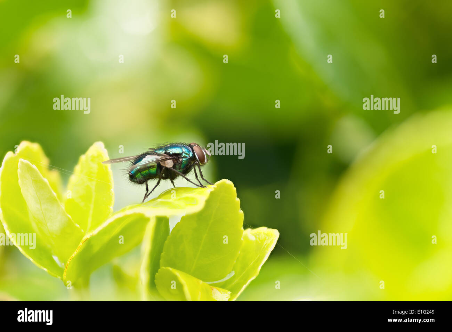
<question>What is the maximum extent of the yellow-green leaf at (47,213)?</question>
<answer>approx. 1 centimeter</answer>
<question>depth from camera for the shaded green leaf at (208,236)</question>
<answer>approx. 6 centimeters</answer>
